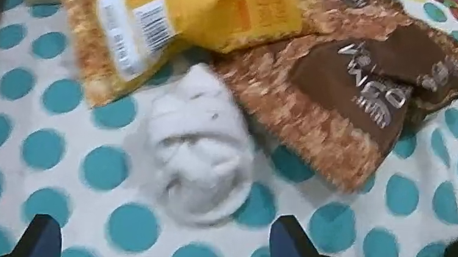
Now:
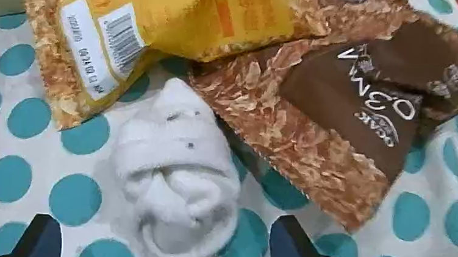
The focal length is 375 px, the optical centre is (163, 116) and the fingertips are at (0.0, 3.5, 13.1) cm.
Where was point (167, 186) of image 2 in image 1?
[193, 151]
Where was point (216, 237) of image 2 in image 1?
[232, 200]
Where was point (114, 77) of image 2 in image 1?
[145, 60]
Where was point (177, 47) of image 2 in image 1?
[201, 37]
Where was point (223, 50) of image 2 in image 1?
[241, 42]
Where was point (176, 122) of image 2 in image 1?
[201, 99]
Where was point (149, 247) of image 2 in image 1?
[172, 208]
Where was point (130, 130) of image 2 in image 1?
[161, 104]
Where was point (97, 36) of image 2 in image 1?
[132, 24]
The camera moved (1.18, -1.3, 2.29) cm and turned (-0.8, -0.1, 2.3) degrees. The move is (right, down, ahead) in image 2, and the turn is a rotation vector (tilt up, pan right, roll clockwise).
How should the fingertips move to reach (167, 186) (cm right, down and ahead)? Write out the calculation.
Same point in image 1: (193, 151)
Lens distortion: small
With the camera's turn undone = (193, 151) rotated by (0.8, 0.1, -2.3) degrees = (195, 144)
Shift in y = 144 - 186 = -42 px
Pixels from centre = 144 - 116 = 28 px
Depth = (focal length * move down - pixels from centre * move ahead) / shift = (375 * (-1.3) - 28 * 2.29) / (-42) = (-487.5 - 64.12) / (-42) = -551.62 / (-42) = 13.1 cm
Right of the camera = (x - centre x) * depth / focal length = (167 - 163) * 13.1 / 375 = 0.1 cm
Down from the camera = (y - centre y) * depth / focal length = (186 - 116) * 13.1 / 375 = 2.4 cm
From the fingertips = (right, down, depth) - fingertips = (0.1, 2.4, 13.1) - (0.0, 3.5, 13.1) = (0.1, -1.1, 0.0) cm
Between the fingers? yes
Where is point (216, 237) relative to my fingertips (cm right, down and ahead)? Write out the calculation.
Same point in image 1: (232, 200)
Lens distortion: small
With the camera's turn undone = (232, 200) rotated by (0.8, 0.1, -2.3) degrees = (236, 192)
Shift in y = 192 - 237 = -45 px
Pixels from centre = 192 - 116 = 76 px
Depth = (focal length * move down - pixels from centre * move ahead) / shift = (375 * (-1.3) - 76 * 2.29) / (-45) = (-487.5 - 174.04) / (-45) = -661.54 / (-45) = 14.7 cm
Right of the camera ≈ 2.2 cm
Down from the camera ≈ 5.0 cm
From the fingertips = (right, down, depth) - fingertips = (2.2, 5.0, 14.7) - (0.0, 3.5, 13.1) = (2.2, 1.5, 1.6) cm
Between the fingers? no
